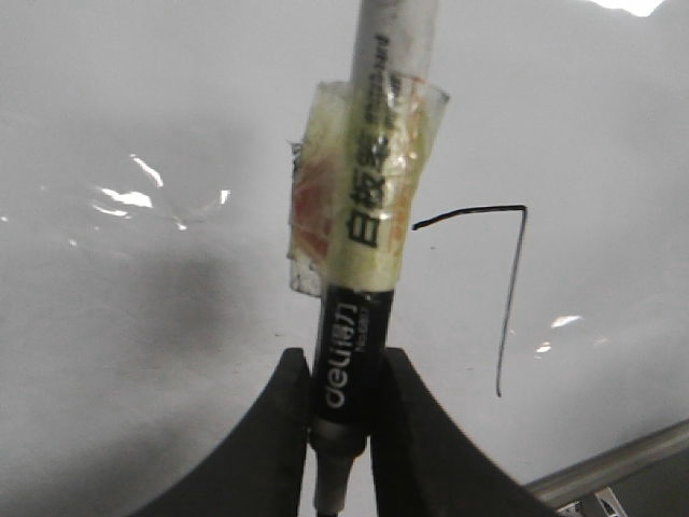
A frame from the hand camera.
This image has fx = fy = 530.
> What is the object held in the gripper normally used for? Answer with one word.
Writing
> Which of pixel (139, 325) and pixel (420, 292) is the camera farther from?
pixel (420, 292)
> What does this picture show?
A black gripper holds a white and black whiteboard marker with clear tape around it, in front of a shiny white surface with a bent black line on it.
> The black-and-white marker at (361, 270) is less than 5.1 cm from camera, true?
no
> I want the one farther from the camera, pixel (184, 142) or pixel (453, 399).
pixel (453, 399)
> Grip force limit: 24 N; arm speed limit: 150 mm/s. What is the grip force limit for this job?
The grip force limit is 24 N.
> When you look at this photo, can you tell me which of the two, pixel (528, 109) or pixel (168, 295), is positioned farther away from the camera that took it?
pixel (528, 109)
